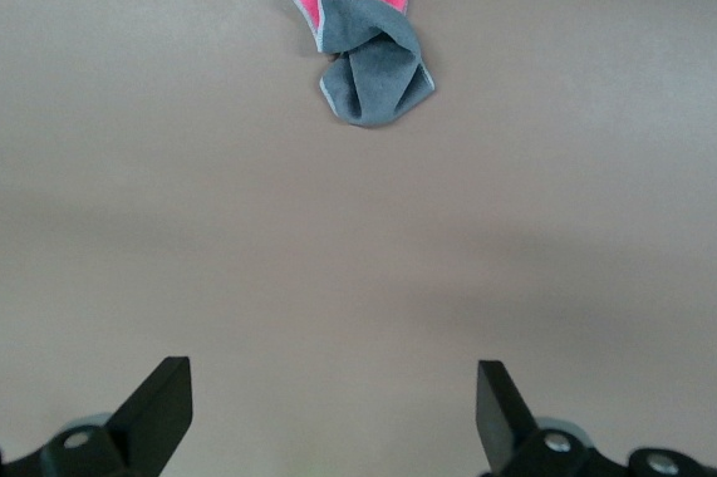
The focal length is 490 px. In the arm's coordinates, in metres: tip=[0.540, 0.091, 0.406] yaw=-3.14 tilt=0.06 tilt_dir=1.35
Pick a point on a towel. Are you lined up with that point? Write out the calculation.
Towel: at (352, 1)
Where the gripper would land: (362, 183)
Gap right in the image: about -0.006 m
Gap up in the image: about 0.187 m
Image right, in the arm's axes = (cos(yaw), sin(yaw)) = (cos(-3.14), sin(-3.14)) = (-1.000, -0.002)
Image up, in the arm's axes = (-sin(yaw), cos(yaw)) = (0.002, -1.000)
Move = gap right * image right + gap up * image up = -0.006 * (-1.000, -0.002) + 0.187 * (0.002, -1.000) = (0.006, -0.187) m
New position = tip + move = (0.540, 0.091) + (0.006, -0.187) = (0.546, -0.096) m
Distance to move = sqrt(0.006^2 + (-0.187)^2) = 0.187 m
Lined up (within 0.02 m)? 0.187 >= 0.02, so no
